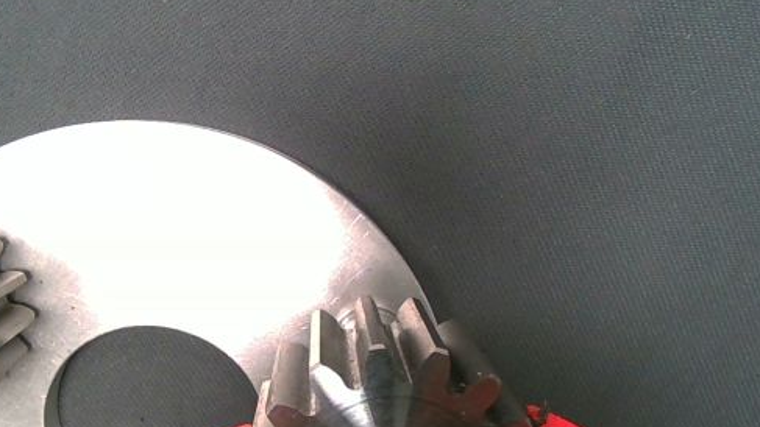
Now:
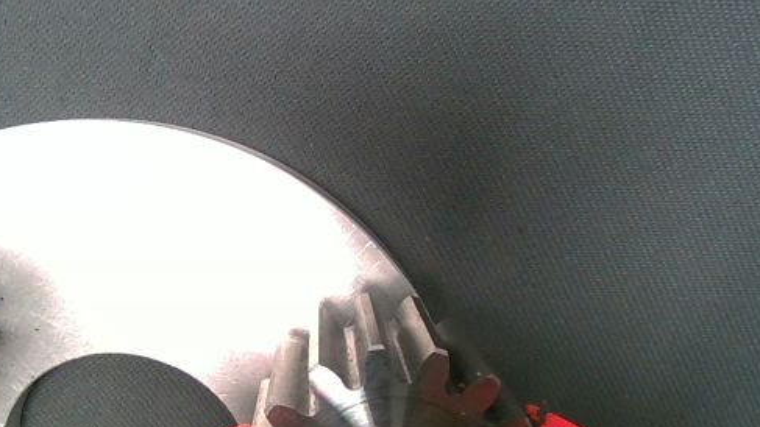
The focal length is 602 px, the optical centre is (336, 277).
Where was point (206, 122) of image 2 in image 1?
[237, 128]
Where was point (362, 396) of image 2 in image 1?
moved
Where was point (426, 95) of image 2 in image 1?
[430, 110]
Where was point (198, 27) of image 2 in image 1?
[233, 45]
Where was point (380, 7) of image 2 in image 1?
[391, 32]
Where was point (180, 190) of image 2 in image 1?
[213, 188]
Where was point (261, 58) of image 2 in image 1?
[287, 74]
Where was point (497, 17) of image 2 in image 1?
[492, 45]
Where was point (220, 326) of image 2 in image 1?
[244, 309]
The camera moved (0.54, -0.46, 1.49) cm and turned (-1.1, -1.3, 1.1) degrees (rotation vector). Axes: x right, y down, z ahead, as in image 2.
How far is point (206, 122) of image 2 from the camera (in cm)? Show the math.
Same point in image 1: (237, 128)
Lens distortion: small
Corrected for the turn = (237, 128) rotated by (1.1, 1.3, -1.1) degrees = (248, 118)
Disparity in x = 248 - 206 = 42 px
Pixels from centre = 248 - 336 = -88 px
Depth = (focal length * move right - pixels from centre * move ahead) / disparity = (602 * 0.54 - (-88) * 1.49) / 42 = (325.08 - (-131.12)) / 42 = 456.2 / 42 = 10.9 cm
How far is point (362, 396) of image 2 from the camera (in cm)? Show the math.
Same point in image 1: it moved, so can't triangulate
Depth ≈ 8.1 cm
